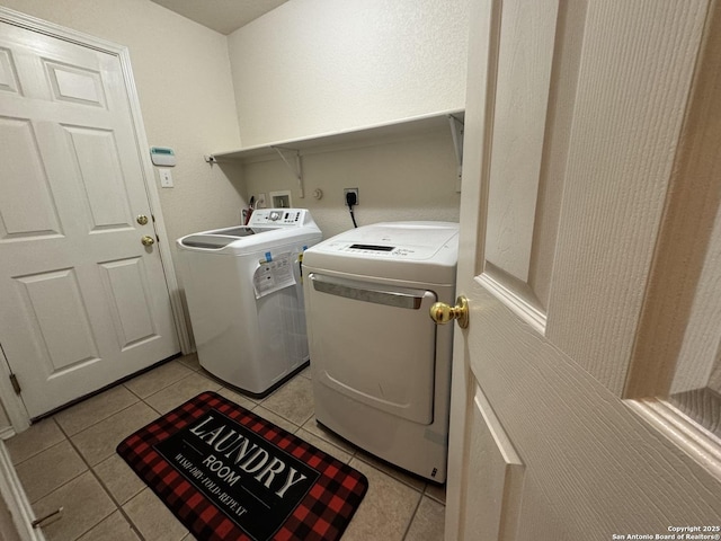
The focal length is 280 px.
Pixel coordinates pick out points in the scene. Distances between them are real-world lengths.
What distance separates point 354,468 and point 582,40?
1.51m

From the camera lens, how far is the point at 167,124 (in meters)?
1.94

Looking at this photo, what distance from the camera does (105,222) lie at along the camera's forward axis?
5.65 feet

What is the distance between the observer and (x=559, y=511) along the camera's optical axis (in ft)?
0.99

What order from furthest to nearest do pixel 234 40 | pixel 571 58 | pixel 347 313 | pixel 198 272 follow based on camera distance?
pixel 234 40
pixel 198 272
pixel 347 313
pixel 571 58

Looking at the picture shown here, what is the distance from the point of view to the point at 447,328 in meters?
0.96

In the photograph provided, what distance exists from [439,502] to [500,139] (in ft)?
4.38

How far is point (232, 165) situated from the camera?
2.37m

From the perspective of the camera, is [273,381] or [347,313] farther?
[273,381]

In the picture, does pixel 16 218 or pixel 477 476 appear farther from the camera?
pixel 16 218

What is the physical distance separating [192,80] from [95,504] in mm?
2469

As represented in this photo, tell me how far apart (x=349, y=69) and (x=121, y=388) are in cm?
248

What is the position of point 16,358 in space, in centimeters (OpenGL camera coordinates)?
(-180, -46, -148)

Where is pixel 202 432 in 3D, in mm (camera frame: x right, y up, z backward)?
(-817, -834, -1465)

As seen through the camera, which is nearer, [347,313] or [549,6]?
[549,6]

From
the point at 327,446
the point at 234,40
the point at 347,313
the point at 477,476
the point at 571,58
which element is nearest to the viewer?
the point at 571,58

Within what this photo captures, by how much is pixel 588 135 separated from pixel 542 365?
0.24 meters

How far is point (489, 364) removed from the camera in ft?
1.54

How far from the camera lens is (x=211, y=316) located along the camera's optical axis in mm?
1715

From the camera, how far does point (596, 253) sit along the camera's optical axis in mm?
239

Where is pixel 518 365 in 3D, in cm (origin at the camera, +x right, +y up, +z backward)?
(21, -13, -38)

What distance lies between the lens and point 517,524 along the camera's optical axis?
408 millimetres

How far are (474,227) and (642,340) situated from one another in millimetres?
352
